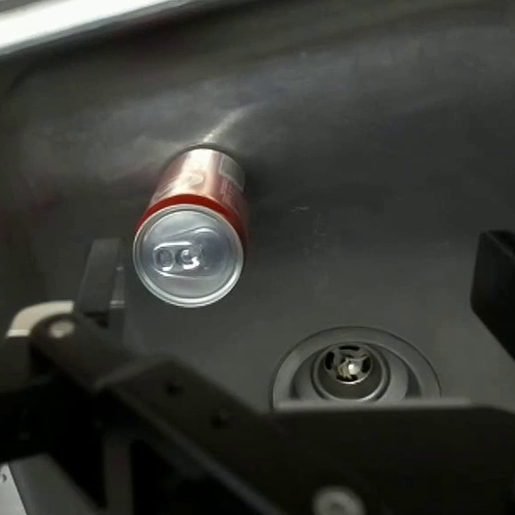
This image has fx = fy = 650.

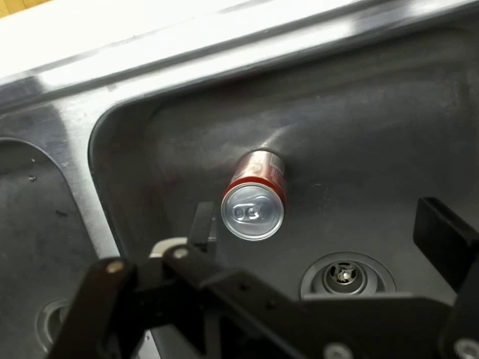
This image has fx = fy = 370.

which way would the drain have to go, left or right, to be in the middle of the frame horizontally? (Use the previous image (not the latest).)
left
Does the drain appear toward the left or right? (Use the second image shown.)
right
